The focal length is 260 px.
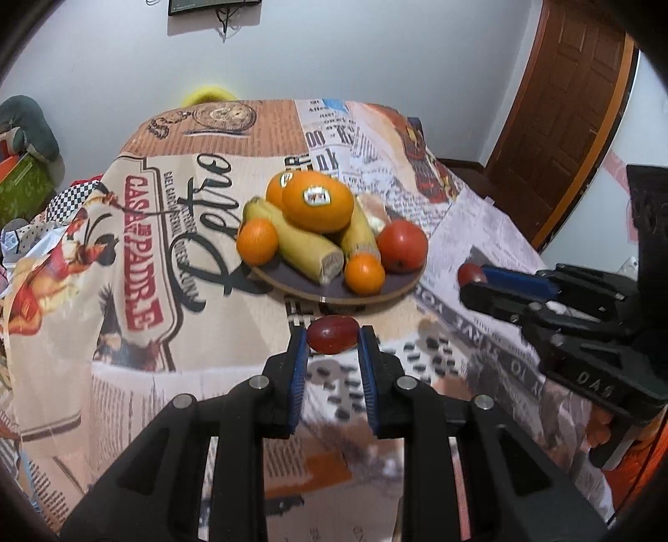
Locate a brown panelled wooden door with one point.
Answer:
[562, 109]

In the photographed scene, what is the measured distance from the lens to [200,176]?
0.321 meters

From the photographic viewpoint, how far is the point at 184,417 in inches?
2.22

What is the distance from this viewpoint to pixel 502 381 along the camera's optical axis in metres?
0.192

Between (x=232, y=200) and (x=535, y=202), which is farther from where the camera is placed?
(x=535, y=202)

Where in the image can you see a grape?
(332,332)

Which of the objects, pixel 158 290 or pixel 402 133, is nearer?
pixel 158 290

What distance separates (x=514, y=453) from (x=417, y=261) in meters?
0.193

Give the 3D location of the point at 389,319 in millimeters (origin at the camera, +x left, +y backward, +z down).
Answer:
(-48, -219, 45)

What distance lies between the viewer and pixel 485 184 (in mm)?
1806

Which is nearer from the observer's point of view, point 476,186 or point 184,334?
point 184,334

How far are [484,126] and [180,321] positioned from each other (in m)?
2.310

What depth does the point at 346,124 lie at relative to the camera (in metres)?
0.449

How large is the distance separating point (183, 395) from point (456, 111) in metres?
2.007

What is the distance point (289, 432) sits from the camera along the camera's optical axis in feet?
0.223

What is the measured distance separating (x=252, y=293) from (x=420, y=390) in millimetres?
174

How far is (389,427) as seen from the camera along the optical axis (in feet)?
0.214

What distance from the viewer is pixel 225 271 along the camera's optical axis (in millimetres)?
224

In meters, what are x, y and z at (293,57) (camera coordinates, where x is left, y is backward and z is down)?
(0.193, -0.892, -0.997)
